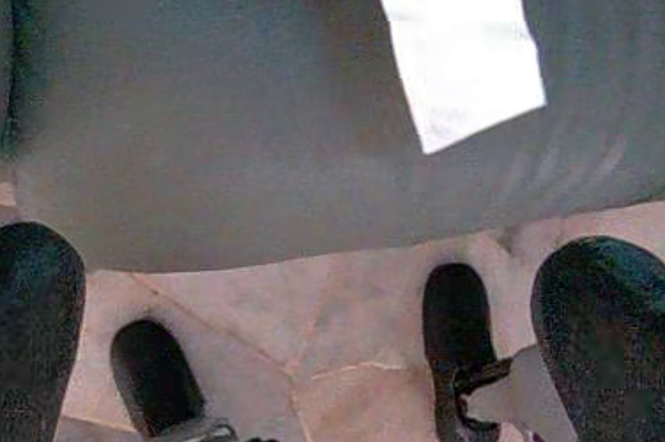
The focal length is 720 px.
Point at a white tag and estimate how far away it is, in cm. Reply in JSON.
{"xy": [466, 59], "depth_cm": 21.7}
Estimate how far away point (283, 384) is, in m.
0.70
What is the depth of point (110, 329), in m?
0.68
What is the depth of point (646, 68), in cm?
27.2
